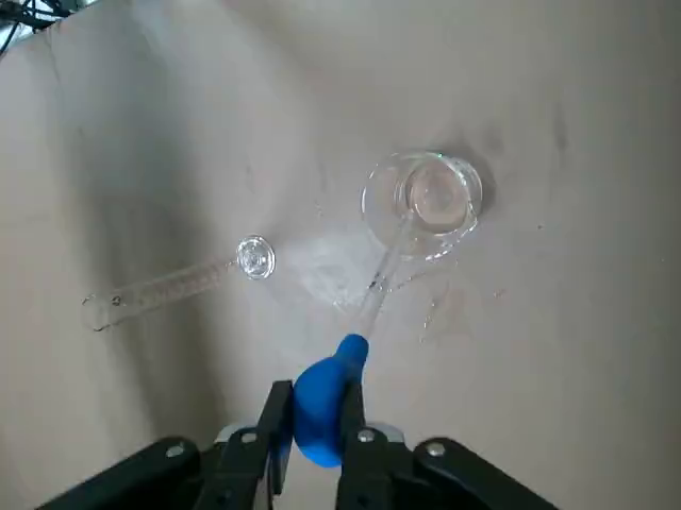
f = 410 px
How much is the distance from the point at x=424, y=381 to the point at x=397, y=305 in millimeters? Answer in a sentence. It's about 100 mm.
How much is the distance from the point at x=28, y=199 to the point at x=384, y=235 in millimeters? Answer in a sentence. It's about 675 mm.
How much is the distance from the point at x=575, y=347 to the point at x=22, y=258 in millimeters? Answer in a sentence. It's about 929 mm.
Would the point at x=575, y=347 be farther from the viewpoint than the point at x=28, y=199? no
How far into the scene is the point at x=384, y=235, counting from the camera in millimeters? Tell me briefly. 478 mm from the camera.
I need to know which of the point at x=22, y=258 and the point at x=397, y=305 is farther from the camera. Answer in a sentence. The point at x=22, y=258 is further away.
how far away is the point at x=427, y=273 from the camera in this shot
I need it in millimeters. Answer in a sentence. The camera is 466 mm from the point at x=427, y=273.
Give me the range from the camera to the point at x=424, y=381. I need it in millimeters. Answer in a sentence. The camera is 496 mm from the point at x=424, y=381.
